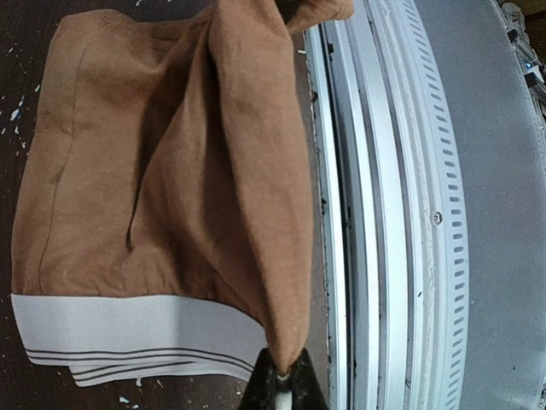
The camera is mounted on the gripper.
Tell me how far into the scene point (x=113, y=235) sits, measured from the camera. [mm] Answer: Around 118 millimetres.
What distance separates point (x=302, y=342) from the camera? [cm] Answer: It's 8.4 centimetres away.
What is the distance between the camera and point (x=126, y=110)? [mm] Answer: 123 millimetres.
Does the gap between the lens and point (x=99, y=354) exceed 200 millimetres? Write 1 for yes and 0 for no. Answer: 0
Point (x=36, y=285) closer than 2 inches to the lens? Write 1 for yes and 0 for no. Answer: 0
